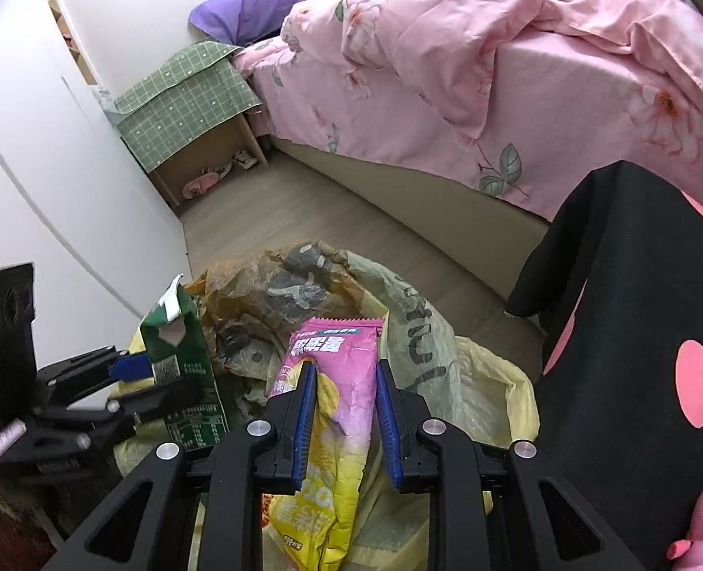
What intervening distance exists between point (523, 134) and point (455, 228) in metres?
0.323

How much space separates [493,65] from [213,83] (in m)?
1.310

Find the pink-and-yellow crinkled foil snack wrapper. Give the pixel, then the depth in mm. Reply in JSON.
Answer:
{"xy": [338, 407], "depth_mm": 113}

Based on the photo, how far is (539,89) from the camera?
0.857 ft

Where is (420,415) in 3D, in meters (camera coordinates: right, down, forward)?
(0.022, 0.041, 0.088)

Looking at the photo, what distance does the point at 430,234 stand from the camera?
2.491 ft

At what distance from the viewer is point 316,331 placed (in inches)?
5.63

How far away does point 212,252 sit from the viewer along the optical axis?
3.851 feet

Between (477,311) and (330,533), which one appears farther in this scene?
(477,311)

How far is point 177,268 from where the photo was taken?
0.990m

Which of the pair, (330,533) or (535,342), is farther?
(535,342)

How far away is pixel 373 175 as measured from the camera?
81.8 cm

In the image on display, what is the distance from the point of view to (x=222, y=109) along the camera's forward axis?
1.173m

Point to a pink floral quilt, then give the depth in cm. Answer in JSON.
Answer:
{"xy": [490, 64], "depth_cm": 28.6}

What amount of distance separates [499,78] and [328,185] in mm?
943

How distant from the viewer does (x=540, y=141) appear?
12.33 inches

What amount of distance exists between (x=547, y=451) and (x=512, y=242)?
0.490 m

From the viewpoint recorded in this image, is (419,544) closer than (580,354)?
Yes

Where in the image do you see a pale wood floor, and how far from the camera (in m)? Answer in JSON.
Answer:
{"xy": [343, 210], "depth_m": 1.047}

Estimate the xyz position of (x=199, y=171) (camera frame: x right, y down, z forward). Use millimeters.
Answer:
(-912, -697, 1579)
